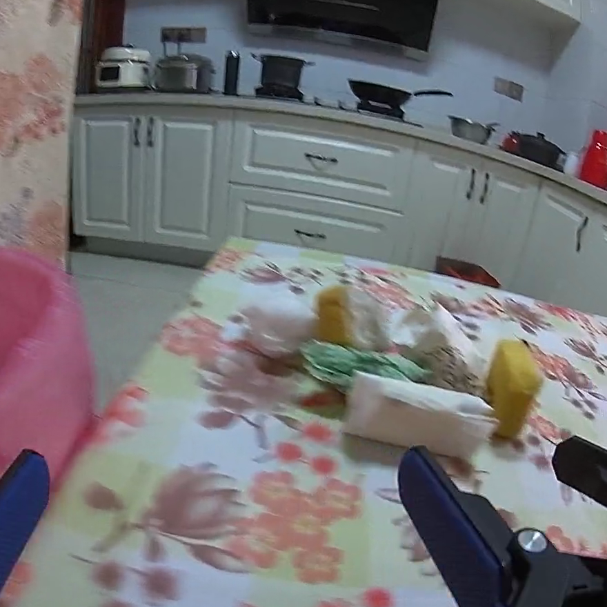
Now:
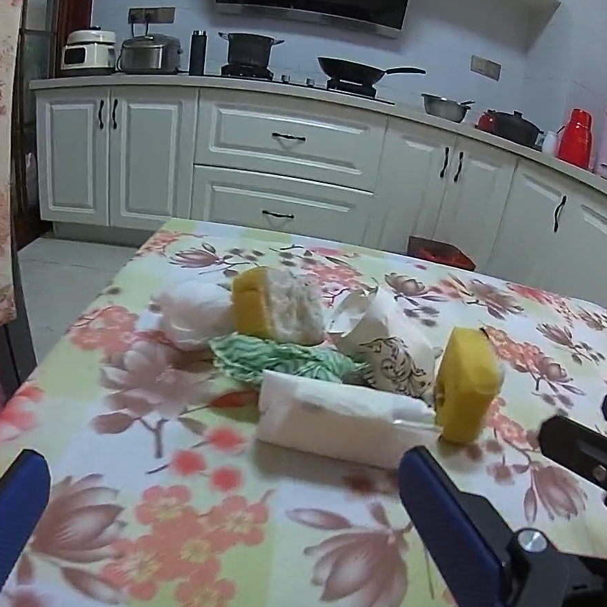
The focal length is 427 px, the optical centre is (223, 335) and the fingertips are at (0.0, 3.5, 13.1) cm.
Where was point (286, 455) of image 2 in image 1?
[370, 445]
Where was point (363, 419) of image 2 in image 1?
[437, 412]
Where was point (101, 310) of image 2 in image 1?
[187, 321]
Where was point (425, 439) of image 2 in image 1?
[484, 429]
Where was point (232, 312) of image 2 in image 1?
[317, 324]
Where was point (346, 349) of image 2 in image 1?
[412, 357]
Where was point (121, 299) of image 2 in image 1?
[204, 311]
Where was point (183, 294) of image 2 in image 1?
[275, 308]
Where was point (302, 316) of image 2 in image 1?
[374, 329]
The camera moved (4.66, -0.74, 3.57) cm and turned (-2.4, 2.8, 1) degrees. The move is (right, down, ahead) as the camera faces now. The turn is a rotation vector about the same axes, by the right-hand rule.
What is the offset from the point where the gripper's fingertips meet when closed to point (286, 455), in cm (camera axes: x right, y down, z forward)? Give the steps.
Same point in image 1: (370, 445)
Lens distortion: too large to triangulate
Estimated depth ≈ 22.4 cm
Right of the camera ≈ 3.4 cm
Down from the camera ≈ 6.5 cm
Offset = (right, down, depth) − fingertips = (3.4, 6.5, 22.4) − (0.0, 3.5, 13.1) = (3.4, 3.0, 9.3) cm
Would closing now pinch that exact spot? no
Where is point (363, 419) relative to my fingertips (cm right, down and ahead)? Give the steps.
Same point in image 1: (437, 412)
Lens distortion: too large to triangulate
Estimated depth ≈ 19.9 cm
Right of the camera ≈ 6.9 cm
Down from the camera ≈ 4.1 cm
Offset = (right, down, depth) − fingertips = (6.9, 4.1, 19.9) − (0.0, 3.5, 13.1) = (6.9, 0.6, 6.8) cm
Would closing now pinch that exact spot? no
